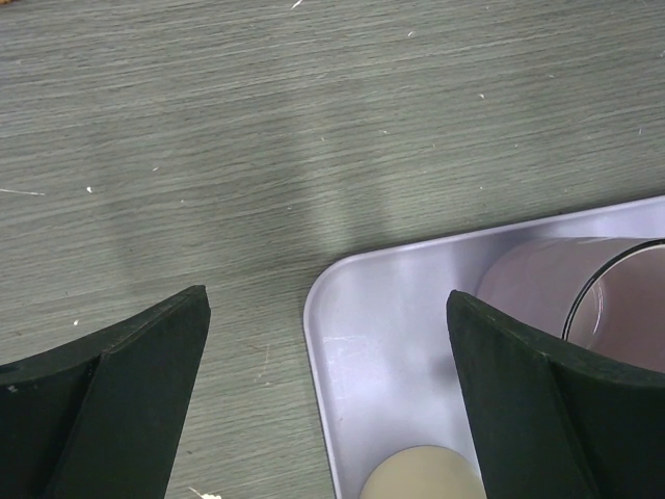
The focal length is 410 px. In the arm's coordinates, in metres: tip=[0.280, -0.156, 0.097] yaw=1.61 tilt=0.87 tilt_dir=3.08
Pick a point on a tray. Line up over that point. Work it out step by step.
Tray: at (389, 395)
Going straight down, the gripper lands at: (312, 279)
Offset right in the picture: about 0.045 m
Offset up in the picture: about -0.069 m
Picture right, in the arm's axes = (cos(yaw), sin(yaw)) = (cos(1.61), sin(1.61)) = (-0.039, 0.999)
Picture up, in the arm's axes = (-sin(yaw), cos(yaw)) = (-0.999, -0.039)
Move = offset right * picture right + offset up * picture up = 0.045 * (-0.039, 0.999) + (-0.069) * (-0.999, -0.039) = (0.067, 0.048) m
Goal = tip + move = (0.280, -0.156) + (0.067, 0.048) = (0.347, -0.108) m
Length of the move = sqrt(0.067^2 + 0.048^2) = 0.082 m
Already lined up (within 0.02 m)? 0.082 >= 0.02, so no
